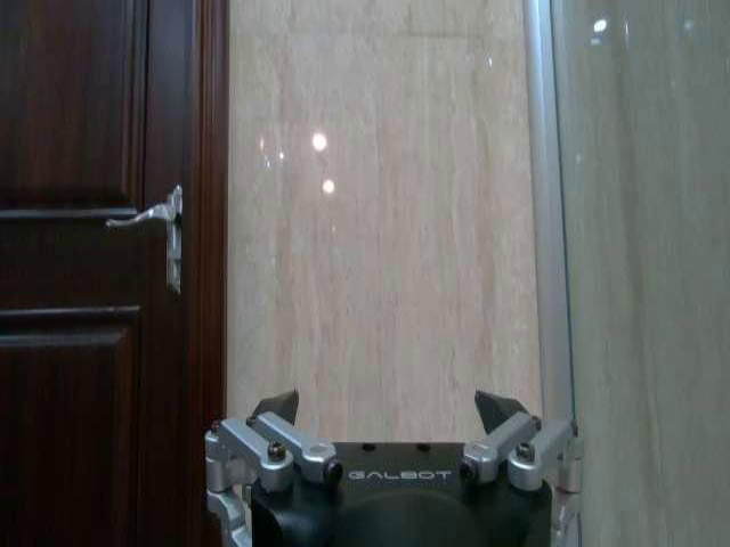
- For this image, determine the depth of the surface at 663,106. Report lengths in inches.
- 25.7 inches
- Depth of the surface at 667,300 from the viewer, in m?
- 0.626 meters
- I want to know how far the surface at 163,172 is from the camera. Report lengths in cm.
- 69.2 centimeters
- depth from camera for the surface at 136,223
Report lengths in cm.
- 66.5 centimeters
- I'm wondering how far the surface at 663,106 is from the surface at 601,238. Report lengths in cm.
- 22.2 centimeters
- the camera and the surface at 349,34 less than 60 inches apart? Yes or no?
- yes
